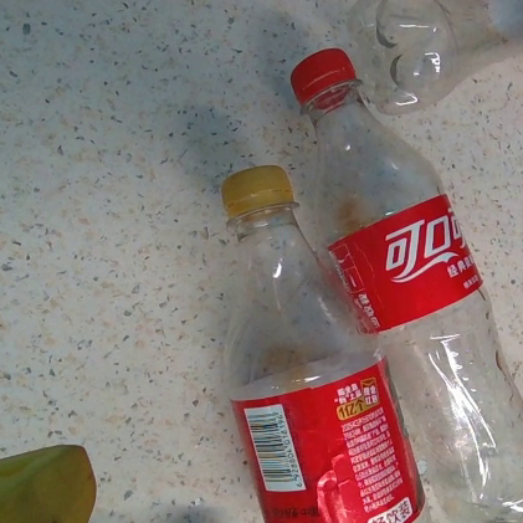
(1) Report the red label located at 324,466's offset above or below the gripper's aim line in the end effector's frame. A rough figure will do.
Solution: 0.06 m down
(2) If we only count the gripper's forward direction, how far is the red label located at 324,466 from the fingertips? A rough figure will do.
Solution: 0.06 m
